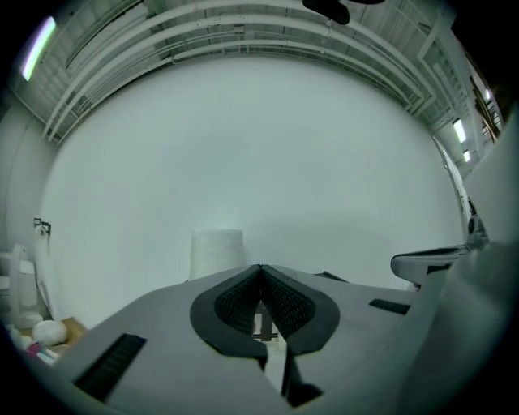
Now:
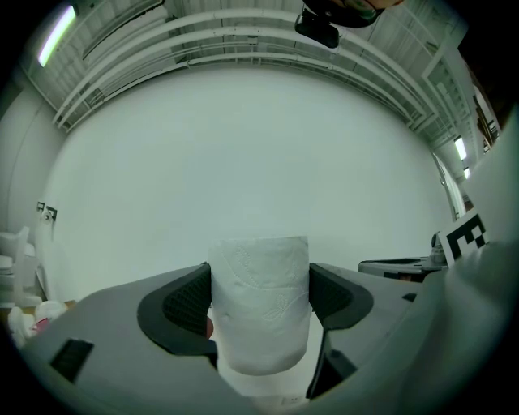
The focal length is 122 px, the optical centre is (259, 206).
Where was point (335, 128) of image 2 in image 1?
[335, 107]
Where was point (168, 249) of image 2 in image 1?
[152, 257]
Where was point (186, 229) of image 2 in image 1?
[170, 232]
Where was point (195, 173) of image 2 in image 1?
[178, 164]
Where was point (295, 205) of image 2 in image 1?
[302, 191]
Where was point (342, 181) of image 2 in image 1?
[352, 162]
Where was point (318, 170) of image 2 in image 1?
[324, 150]
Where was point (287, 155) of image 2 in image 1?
[286, 134]
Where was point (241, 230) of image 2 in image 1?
[236, 228]
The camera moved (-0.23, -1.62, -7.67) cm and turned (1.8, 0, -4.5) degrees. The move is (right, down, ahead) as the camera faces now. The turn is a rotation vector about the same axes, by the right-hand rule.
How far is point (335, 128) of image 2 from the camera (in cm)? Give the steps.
In image 1: (335, 107)
Lens distortion: too large to triangulate
Estimated depth: about 52.8 cm
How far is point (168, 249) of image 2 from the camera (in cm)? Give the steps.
In image 1: (152, 257)
Lens distortion: too large to triangulate
Estimated depth: about 31.3 cm
